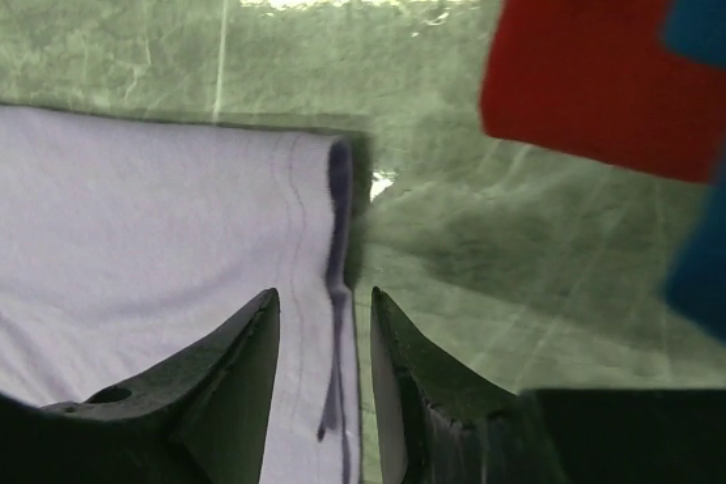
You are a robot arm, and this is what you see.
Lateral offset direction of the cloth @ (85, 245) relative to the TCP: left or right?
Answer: Left
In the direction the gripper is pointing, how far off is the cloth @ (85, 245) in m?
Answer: 0.072 m
